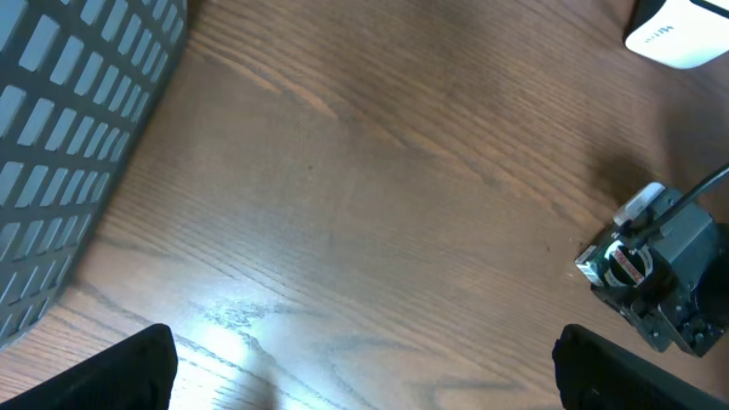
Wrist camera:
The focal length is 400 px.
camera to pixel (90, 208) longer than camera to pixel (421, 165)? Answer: No.
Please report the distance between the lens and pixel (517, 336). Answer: 16.1 inches.
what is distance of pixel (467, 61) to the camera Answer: 16.1 inches.
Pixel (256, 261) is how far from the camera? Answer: 14.9 inches.
